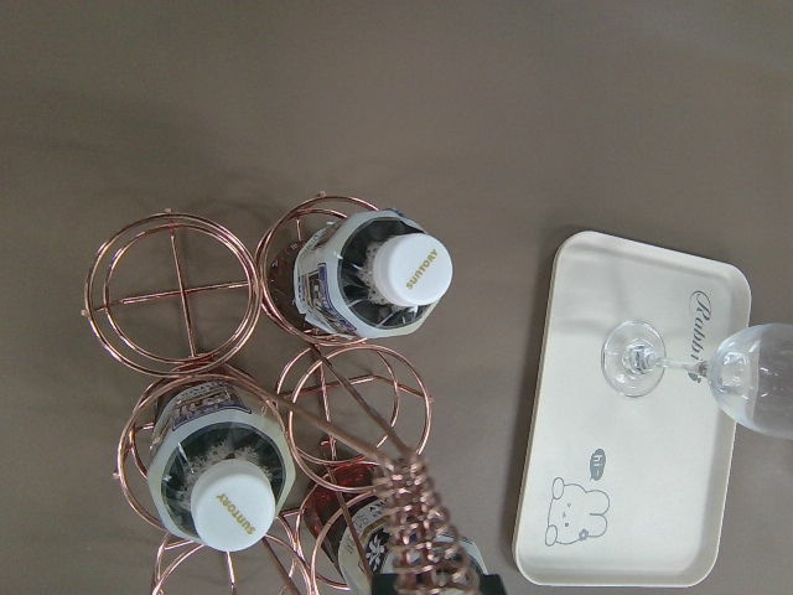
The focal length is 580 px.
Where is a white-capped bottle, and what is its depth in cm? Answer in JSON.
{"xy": [373, 273], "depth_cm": 24.2}
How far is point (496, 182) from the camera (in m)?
0.489
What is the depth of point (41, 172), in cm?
38.5
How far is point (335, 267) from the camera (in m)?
0.269
